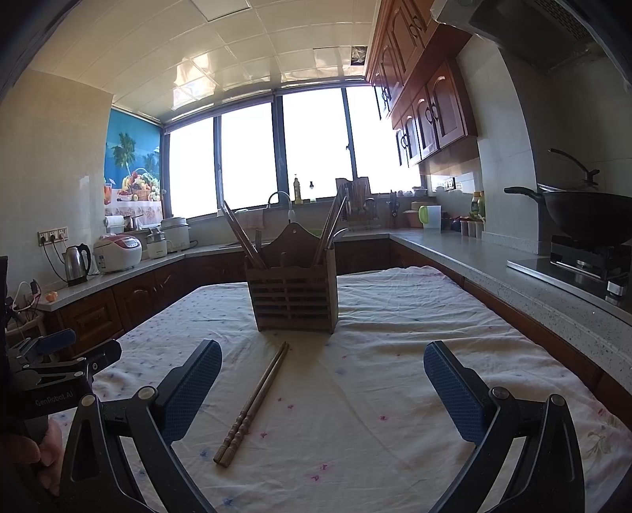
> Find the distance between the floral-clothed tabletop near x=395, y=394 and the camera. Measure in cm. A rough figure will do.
23 cm
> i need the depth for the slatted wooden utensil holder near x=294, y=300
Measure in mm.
399 mm
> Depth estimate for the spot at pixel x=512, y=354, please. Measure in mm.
240 mm
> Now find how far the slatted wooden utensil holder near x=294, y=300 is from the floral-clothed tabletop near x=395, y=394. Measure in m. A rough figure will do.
0.23 m
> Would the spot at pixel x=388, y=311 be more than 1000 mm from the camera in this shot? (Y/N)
N
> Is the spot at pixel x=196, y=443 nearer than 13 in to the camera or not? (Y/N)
Y
